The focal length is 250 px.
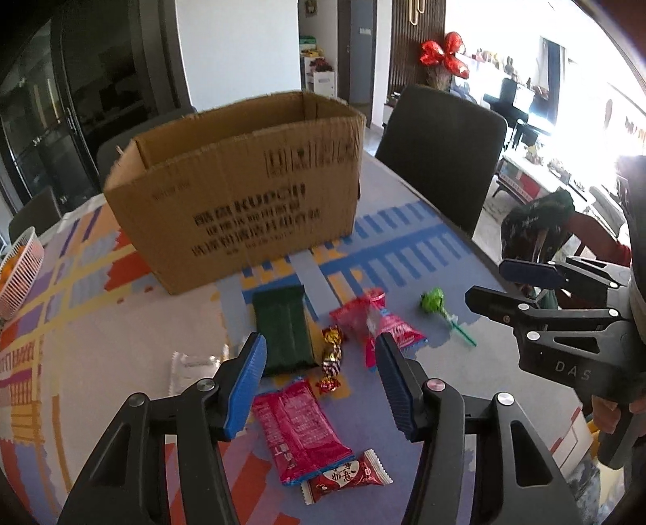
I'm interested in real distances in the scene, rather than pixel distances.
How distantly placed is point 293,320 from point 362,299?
6.6 centimetres

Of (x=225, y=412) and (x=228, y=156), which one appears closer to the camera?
(x=225, y=412)

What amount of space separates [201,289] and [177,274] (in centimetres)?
3.7

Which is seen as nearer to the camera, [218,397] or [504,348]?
[218,397]

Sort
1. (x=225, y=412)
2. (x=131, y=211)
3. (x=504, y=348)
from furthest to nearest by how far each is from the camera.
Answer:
(x=504, y=348)
(x=131, y=211)
(x=225, y=412)

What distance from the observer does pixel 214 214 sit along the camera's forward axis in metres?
0.196

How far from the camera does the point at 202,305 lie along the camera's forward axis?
0.800 feet

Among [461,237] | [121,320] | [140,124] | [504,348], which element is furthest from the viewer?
[140,124]

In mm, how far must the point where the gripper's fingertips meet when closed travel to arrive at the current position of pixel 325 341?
84

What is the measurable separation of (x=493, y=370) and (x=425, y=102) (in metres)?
0.732

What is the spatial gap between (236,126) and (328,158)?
0.156 metres

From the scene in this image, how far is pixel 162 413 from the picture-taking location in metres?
0.061

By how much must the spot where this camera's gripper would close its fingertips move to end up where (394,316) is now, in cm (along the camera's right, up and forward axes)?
(6.5, -0.1, 7.6)

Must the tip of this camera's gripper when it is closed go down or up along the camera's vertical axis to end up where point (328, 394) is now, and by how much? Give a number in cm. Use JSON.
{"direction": "down", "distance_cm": 6.5}

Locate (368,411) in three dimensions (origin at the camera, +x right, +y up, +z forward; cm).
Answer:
(4.0, -11.2, 18.0)

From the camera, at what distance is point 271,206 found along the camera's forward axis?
0.712 feet

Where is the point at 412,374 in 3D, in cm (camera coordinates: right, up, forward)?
(3.3, -3.6, 8.0)

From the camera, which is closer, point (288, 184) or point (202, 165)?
point (202, 165)

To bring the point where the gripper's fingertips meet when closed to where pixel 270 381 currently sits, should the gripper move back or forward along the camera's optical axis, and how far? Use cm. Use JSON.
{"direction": "forward", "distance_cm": 6.7}

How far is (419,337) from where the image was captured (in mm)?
195

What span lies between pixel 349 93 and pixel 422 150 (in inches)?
121.51

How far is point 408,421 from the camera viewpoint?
65 millimetres

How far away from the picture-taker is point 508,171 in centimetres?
137.7

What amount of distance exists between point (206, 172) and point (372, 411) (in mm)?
231

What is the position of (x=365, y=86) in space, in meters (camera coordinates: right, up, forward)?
(0.595, 2.456, 2.513)

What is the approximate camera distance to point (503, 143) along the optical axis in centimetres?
43.4

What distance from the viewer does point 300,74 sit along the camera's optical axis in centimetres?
102.7
